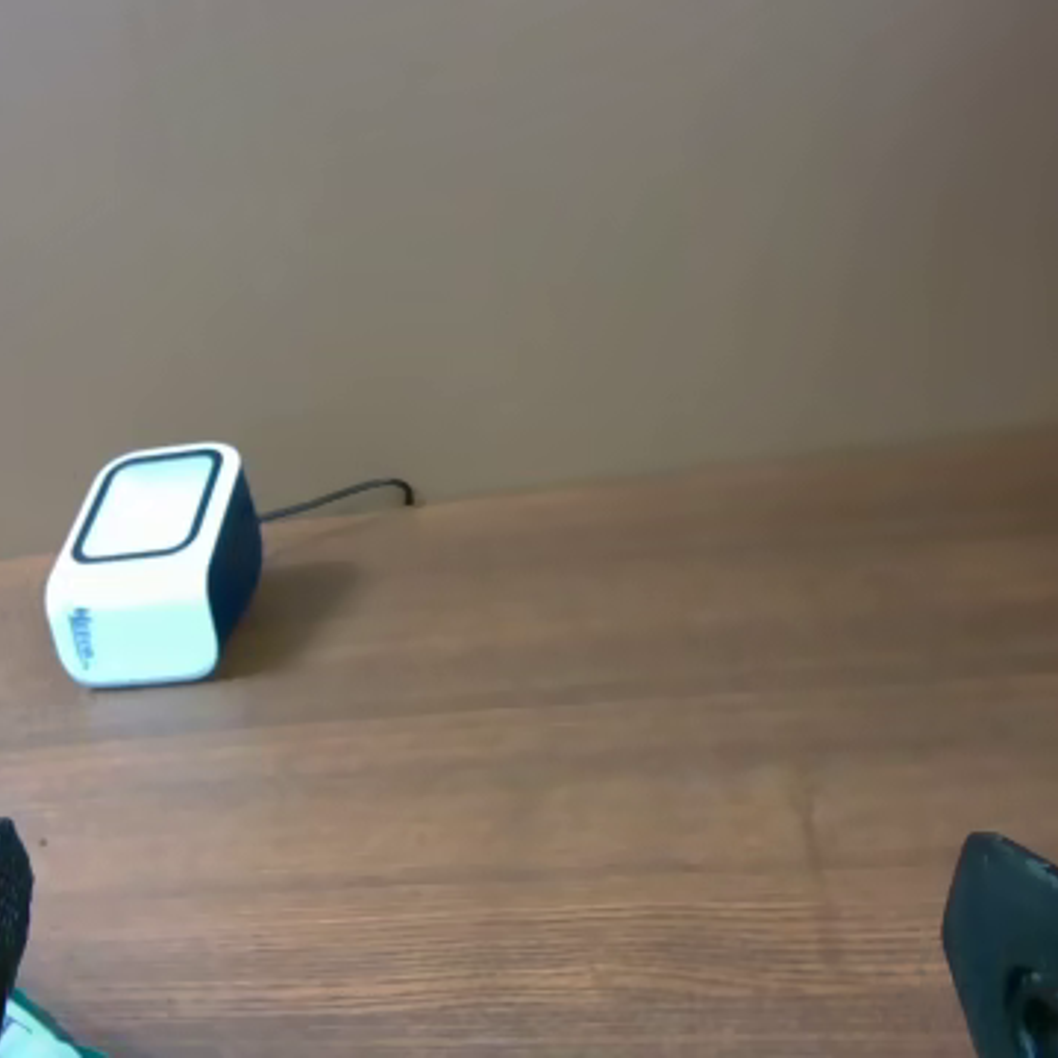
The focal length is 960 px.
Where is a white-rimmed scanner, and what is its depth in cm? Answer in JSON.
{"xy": [160, 559], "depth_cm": 48.1}
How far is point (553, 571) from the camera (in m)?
0.533
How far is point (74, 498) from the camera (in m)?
0.666
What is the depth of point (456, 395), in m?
0.613
